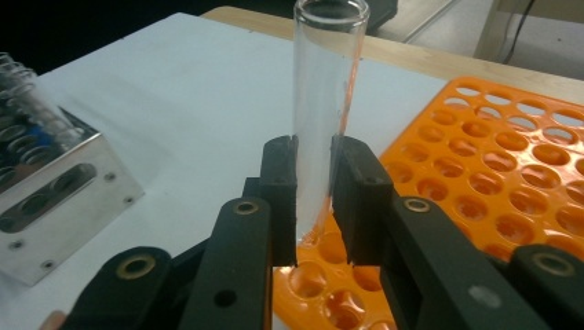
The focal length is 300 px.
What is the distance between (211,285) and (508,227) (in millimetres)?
172

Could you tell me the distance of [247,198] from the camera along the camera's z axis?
0.077 meters

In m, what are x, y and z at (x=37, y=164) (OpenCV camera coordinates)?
(-0.170, 0.000, 0.199)

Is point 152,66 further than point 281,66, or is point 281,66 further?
point 152,66

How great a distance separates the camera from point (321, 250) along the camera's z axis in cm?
16.2

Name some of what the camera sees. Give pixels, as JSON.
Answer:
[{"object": "clear glass test tube", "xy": [328, 88]}]

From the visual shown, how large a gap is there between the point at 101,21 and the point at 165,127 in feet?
2.031

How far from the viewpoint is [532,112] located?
0.719ft

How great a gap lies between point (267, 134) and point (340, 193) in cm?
22.3

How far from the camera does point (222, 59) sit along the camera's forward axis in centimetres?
42.7

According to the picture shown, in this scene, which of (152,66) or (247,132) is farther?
(152,66)

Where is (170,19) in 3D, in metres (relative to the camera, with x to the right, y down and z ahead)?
(-0.227, -0.271, 0.555)

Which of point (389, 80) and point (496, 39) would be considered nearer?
point (389, 80)

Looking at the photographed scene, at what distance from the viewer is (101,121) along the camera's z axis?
1.157 feet

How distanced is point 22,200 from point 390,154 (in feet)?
0.795

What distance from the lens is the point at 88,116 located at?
36.3cm

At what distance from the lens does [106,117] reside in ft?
1.173

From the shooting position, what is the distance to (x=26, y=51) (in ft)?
2.231
